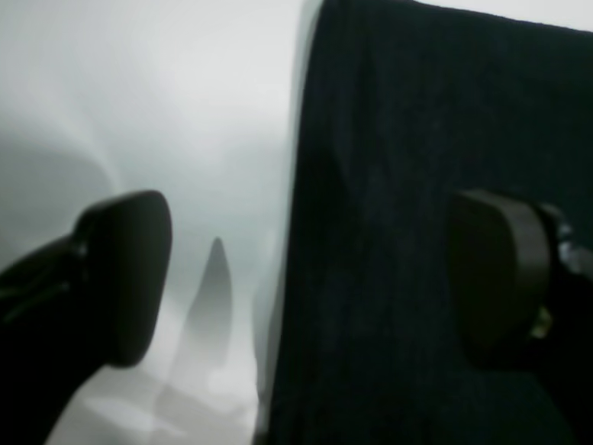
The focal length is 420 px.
### camera to the spot at pixel [29, 238] distance pls
Report lengths in centimetres. A rough figure will do. Tell me briefly.
From the viewpoint of this photo, the spot at pixel [29, 238] is 17 cm away.

### how far apart the spot at pixel [240, 245] and the spot at pixel [359, 192]
Report lengths in centimetres. A rough figure will do. Tell me briefly.
Going straight from the spot at pixel [240, 245] to the spot at pixel [359, 192] covers 5 cm.

### Is the spot at pixel [253, 193] nearer than 7.8 cm to the camera or not? Yes or no?
no

### In this picture, how far from the camera is the spot at pixel [240, 245] in centimetres? A rough figure will do. Tell me briefly.
The distance from the camera to the spot at pixel [240, 245] is 17 cm.

### In three-dimensional space, how far apart are the spot at pixel [253, 193] and the spot at pixel [165, 166] in centimetres? A rough figure will do. Tell me briefly.
Straight-line distance, the spot at pixel [253, 193] to the spot at pixel [165, 166]: 4 cm.

### The spot at pixel [432, 135] is how far from the camera in centimetres? A rough figure will do. Tell me briefly.
The range from the camera to the spot at pixel [432, 135] is 16 cm.

### Say the depth of the spot at pixel [562, 59]. Report lengths in centimetres. A rough figure will do. Tell me briefly.
The spot at pixel [562, 59] lies at roughly 16 cm from the camera.

